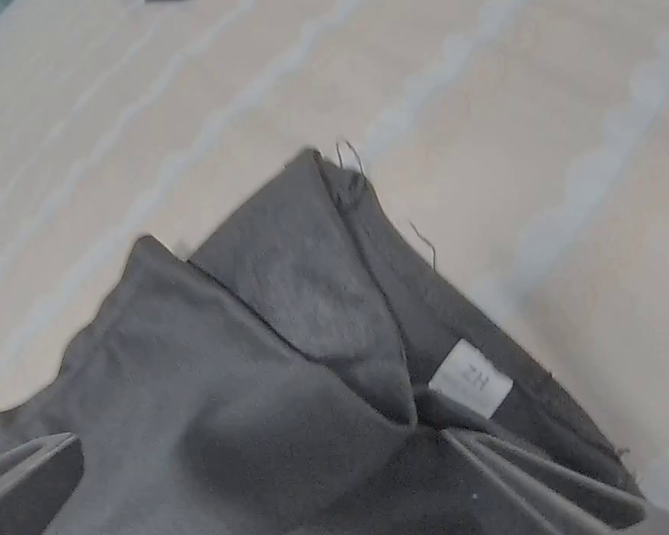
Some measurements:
Query: Which object, the spot at (x=255, y=395) or the spot at (x=442, y=506), has more distance to the camera?
Result: The spot at (x=255, y=395)
Query: Which object, the spot at (x=499, y=205) or the spot at (x=344, y=91), has more distance to the camera?
Result: The spot at (x=344, y=91)
Query: Which object, the spot at (x=116, y=369) or the spot at (x=495, y=440), has more distance to the camera?
Result: The spot at (x=116, y=369)
Query: Where along the depth axis is the spot at (x=500, y=503), counting from the camera?
Result: 7.3 centimeters
